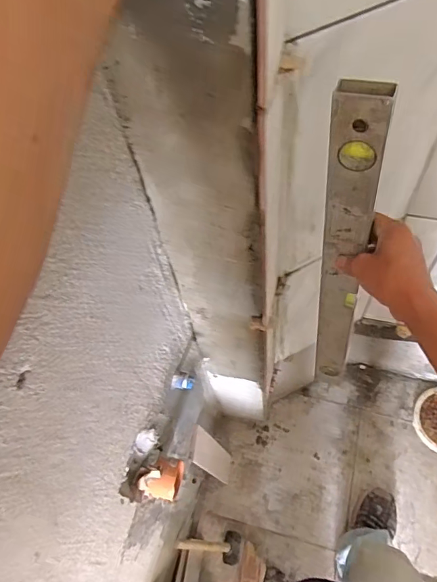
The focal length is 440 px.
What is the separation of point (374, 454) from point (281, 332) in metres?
0.64

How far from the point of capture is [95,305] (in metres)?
0.43

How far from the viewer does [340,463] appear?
4.249 feet

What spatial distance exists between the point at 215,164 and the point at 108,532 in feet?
1.63

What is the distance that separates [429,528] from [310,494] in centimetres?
32.7

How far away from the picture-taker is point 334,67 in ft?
1.42

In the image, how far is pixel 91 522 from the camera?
0.53 m

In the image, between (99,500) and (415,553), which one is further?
(415,553)

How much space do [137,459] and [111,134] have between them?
0.52 meters

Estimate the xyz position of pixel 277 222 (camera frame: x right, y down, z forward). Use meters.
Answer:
(0.078, -0.091, 0.589)

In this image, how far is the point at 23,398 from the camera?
1.149 feet

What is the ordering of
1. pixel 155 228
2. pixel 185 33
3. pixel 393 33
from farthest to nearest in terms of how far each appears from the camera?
pixel 155 228
pixel 393 33
pixel 185 33

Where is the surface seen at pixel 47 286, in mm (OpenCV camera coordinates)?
(-131, -3, 344)

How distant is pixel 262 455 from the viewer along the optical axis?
52.40 inches

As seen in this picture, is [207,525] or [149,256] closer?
[149,256]

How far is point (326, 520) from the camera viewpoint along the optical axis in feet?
4.01

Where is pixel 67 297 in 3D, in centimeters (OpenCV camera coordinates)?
(-12.8, 0.6, 38.0)

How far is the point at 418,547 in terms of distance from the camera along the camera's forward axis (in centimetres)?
119.3

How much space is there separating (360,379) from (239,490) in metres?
0.52

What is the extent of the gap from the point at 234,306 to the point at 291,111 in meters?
0.33

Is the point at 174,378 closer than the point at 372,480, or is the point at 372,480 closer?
the point at 174,378

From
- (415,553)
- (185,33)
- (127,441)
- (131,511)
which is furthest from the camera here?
(415,553)

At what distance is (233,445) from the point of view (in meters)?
1.33
